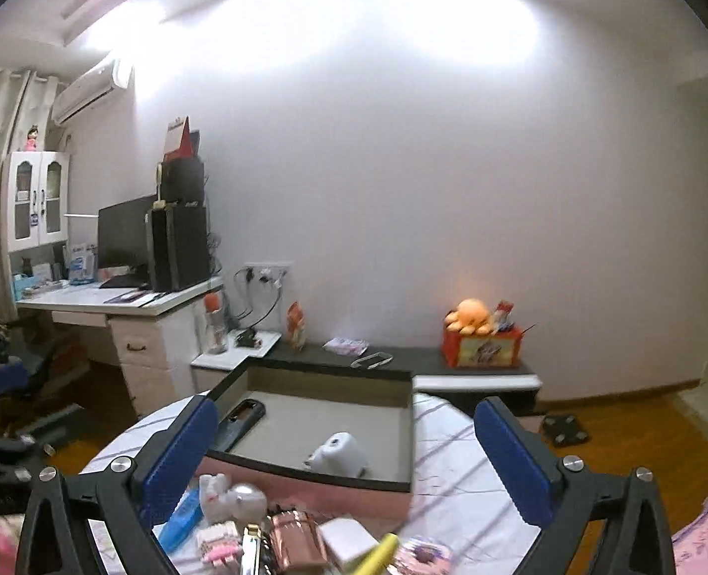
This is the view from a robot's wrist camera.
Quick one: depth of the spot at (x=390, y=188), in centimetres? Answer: Around 128.5 centimetres.
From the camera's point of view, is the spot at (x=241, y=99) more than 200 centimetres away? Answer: Nope.
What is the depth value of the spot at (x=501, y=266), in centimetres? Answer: Around 130.8 centimetres.
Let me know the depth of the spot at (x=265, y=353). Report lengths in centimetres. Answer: Around 126.0 centimetres.
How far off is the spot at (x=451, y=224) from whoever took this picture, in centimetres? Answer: Around 129.4 centimetres.
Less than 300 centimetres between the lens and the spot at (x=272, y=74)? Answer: Yep.
